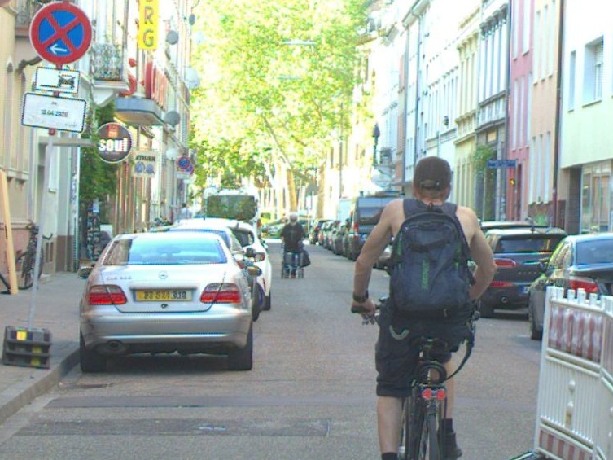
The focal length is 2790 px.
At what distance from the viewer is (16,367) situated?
24948 millimetres

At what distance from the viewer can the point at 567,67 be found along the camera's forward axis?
7456 centimetres

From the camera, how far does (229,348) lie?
27776 mm

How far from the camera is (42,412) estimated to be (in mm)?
21571

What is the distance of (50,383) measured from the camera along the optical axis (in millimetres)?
23214

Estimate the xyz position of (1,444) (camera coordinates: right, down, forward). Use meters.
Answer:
(-2.02, 1.41, 18.42)

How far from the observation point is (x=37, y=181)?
4781 cm

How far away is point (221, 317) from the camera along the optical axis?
2688 centimetres

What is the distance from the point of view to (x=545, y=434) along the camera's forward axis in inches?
781

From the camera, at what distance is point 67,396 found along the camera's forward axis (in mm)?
23988
